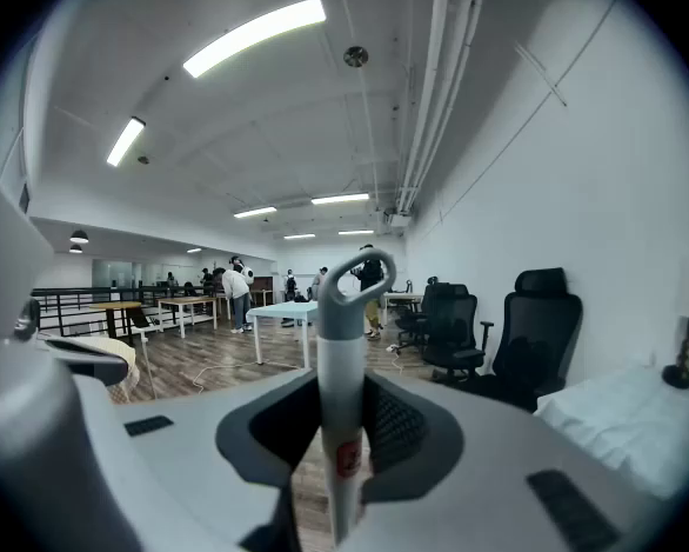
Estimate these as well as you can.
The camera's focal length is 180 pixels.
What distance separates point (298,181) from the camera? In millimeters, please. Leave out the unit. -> 4044
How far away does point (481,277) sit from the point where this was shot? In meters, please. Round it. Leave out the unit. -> 1.65
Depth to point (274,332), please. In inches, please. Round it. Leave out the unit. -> 144
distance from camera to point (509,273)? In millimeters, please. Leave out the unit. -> 1180
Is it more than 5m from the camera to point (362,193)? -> no
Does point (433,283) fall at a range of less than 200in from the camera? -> yes
